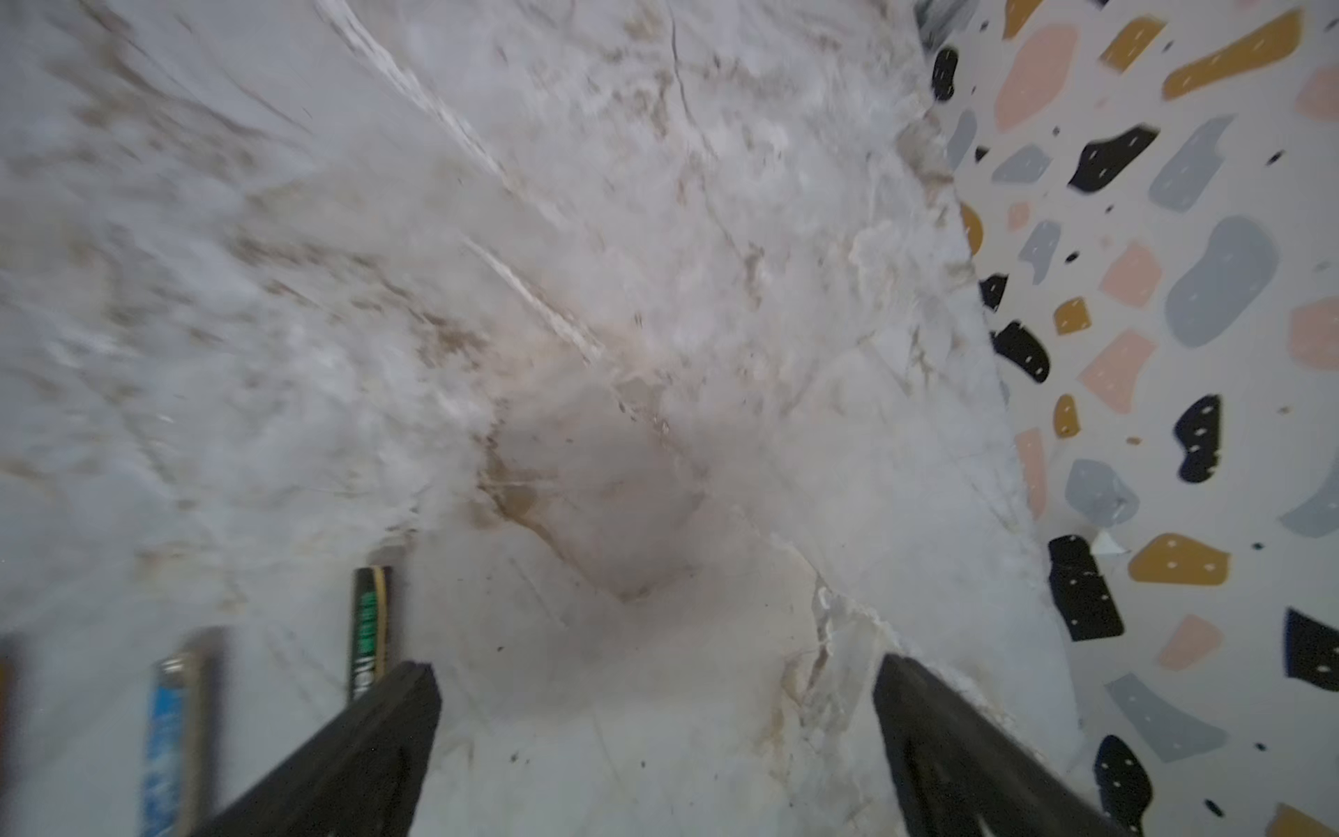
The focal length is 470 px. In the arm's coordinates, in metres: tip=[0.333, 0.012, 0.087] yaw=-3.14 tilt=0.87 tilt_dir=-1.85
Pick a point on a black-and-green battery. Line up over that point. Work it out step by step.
Black-and-green battery: at (369, 637)
Where the gripper would land: (592, 651)
Gap right in the picture: about -0.067 m
Gap up in the picture: about 0.004 m
Picture right, in the arm's axes = (cos(yaw), sin(yaw)) = (cos(-3.14), sin(-3.14)) = (-1.000, -0.002)
Picture up, in the arm's axes = (-sin(yaw), cos(yaw)) = (0.002, -1.000)
Move = gap right * picture right + gap up * picture up = -0.067 * (-1.000, -0.002) + 0.004 * (0.002, -1.000) = (0.067, -0.004) m
Goal = tip + move = (0.333, 0.012) + (0.067, -0.004) = (0.400, 0.008) m
Length of the move = sqrt(0.067^2 + (-0.004)^2) = 0.067 m
Lined up to begin with (within 0.02 m)? 0.067 >= 0.02, so no
